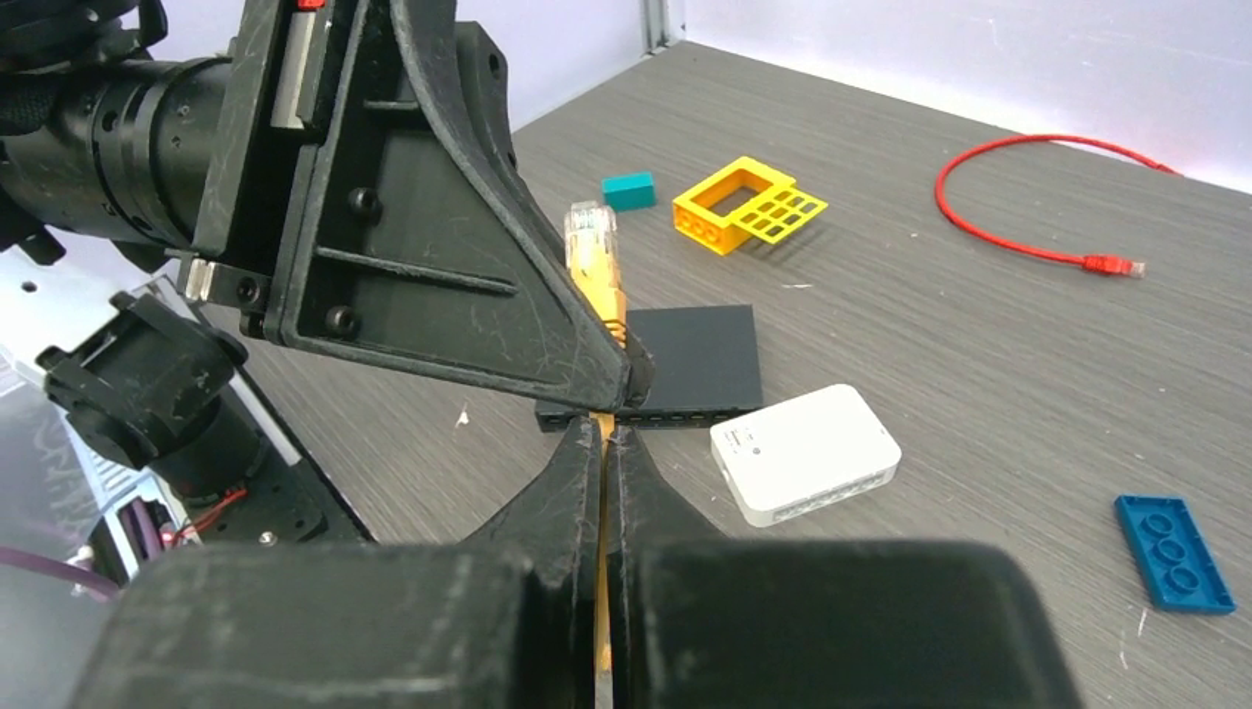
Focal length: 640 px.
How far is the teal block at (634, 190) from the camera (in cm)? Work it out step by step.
Real span: about 5.0 cm
Endpoints: (602, 196), (654, 188)
Span in pixels = sqrt((654 - 602)^2 + (196 - 188)^2) = 53 px
Distance = focal length * real span / span in pixels = 640 * 5.0 / 53 = 60.4 cm
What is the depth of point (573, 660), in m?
0.059
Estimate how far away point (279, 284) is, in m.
0.148
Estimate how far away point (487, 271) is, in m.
0.149
